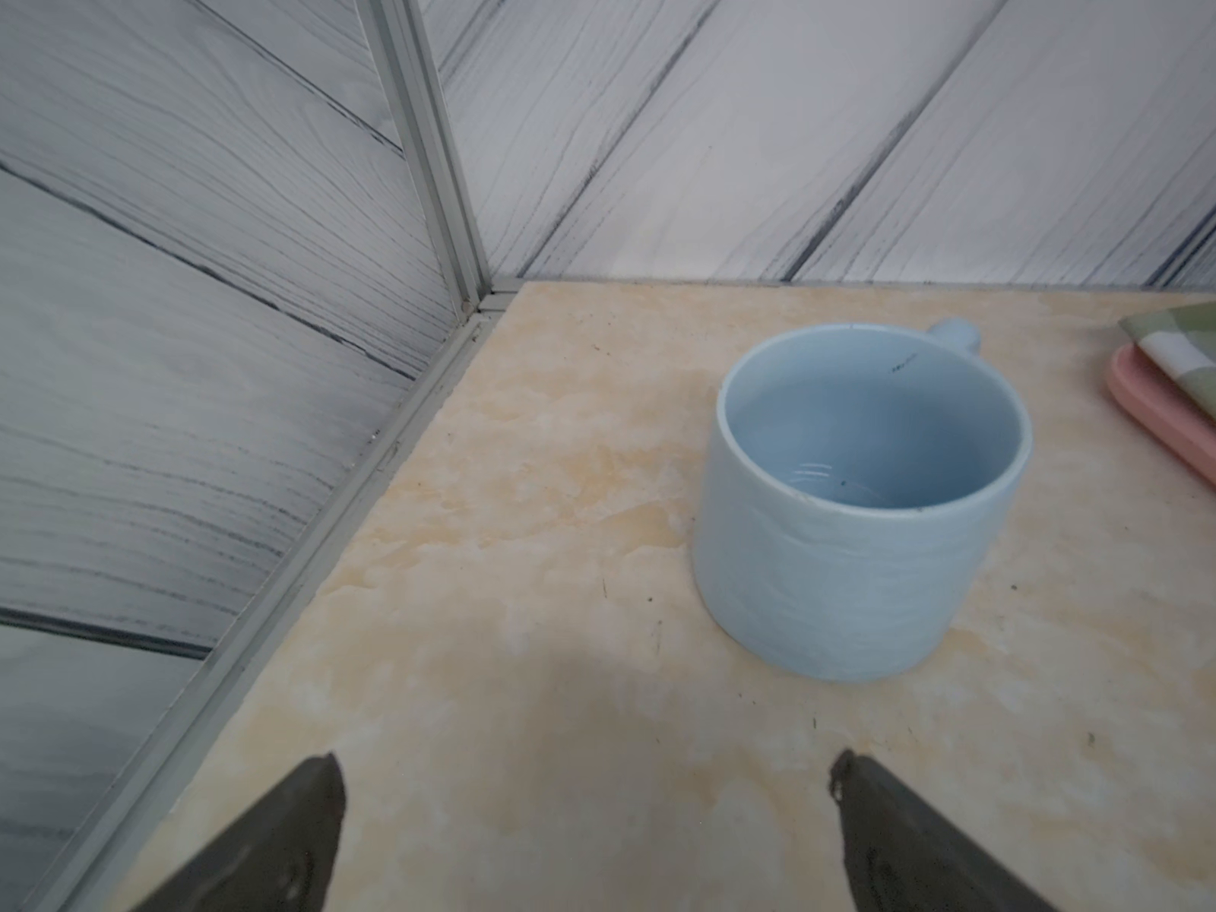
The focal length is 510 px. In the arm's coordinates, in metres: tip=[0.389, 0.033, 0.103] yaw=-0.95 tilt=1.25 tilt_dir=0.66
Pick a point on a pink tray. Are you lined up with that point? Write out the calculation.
Pink tray: at (1167, 412)
Spot straight below the gripper: (605, 871)
Offset right in the picture ≈ 0.276 m
Offset up in the picture ≈ 0.158 m
Picture right, in the arm's axes = (cos(yaw), sin(yaw)) = (cos(-0.95), sin(-0.95)) = (0.582, -0.813)
Picture up, in the arm's axes = (-sin(yaw), cos(yaw)) = (0.813, 0.582)
Move = offset right × picture right + offset up × picture up = 0.276 × (0.582, -0.813) + 0.158 × (0.813, 0.582) = (0.289, -0.132) m
Goal = tip + move = (0.389, 0.033) + (0.289, -0.132) = (0.678, -0.099) m
Length of the move = √(0.289² + (-0.132)²) = 0.318 m
Lined up (within 0.02 m)? 0.318 ≥ 0.02, so no
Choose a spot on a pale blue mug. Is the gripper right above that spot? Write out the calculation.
Pale blue mug: at (852, 514)
Spot straight below the gripper: (605, 871)
Offset right in the picture ≈ 0.076 m
Offset up in the picture ≈ 0.060 m
Picture right, in the arm's axes = (cos(yaw), sin(yaw)) = (cos(-0.95), sin(-0.95)) = (0.582, -0.813)
Picture up, in the arm's axes = (-sin(yaw), cos(yaw)) = (0.813, 0.582)
Move = offset right × picture right + offset up × picture up = 0.076 × (0.582, -0.813) + 0.060 × (0.813, 0.582) = (0.093, -0.027) m
Goal = tip + move = (0.389, 0.033) + (0.093, -0.027) = (0.482, 0.006) m
Length of the move = √(0.093² + (-0.027)²) = 0.097 m
Lined up (within 0.02 m)? 0.097 ≥ 0.02, so no
